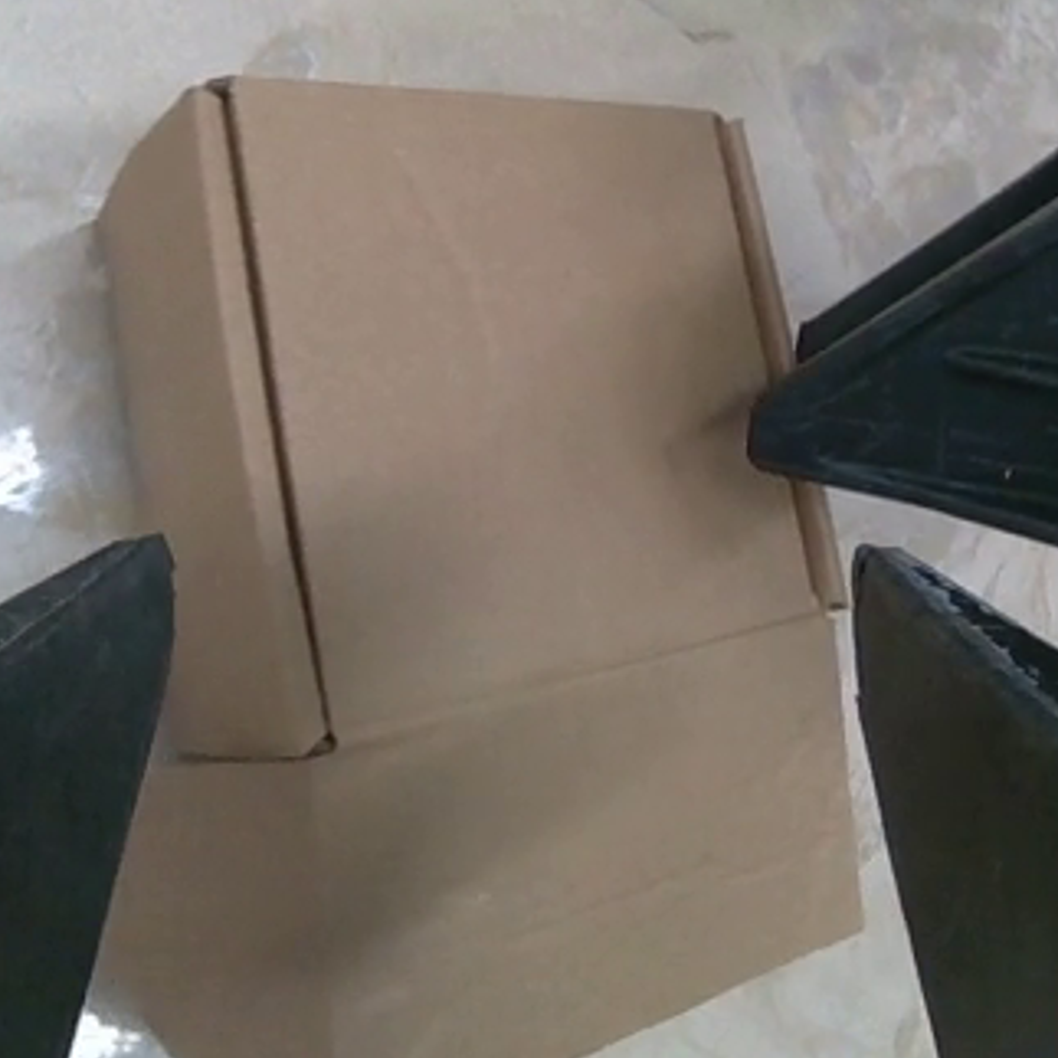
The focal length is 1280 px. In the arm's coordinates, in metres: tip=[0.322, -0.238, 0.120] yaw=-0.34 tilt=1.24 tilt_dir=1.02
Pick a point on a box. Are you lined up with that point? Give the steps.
Box: at (496, 800)
Going straight down, the gripper lands at: (350, 619)
Gap right in the picture: about 0.026 m
Gap up in the picture: about -0.025 m
Picture right, in the arm's axes = (cos(yaw), sin(yaw)) = (cos(-0.34), sin(-0.34)) = (0.943, -0.333)
Picture up, in the arm's axes = (-sin(yaw), cos(yaw)) = (0.333, 0.943)
Move = gap right * picture right + gap up * picture up = 0.026 * (0.943, -0.333) + (-0.025) * (0.333, 0.943) = (0.016, -0.032) m
Goal = tip + move = (0.322, -0.238) + (0.016, -0.032) = (0.338, -0.270) m
Length of the move = sqrt(0.016^2 + (-0.032)^2) = 0.036 m
Lined up (within 0.02 m)? 0.036 >= 0.02, so no
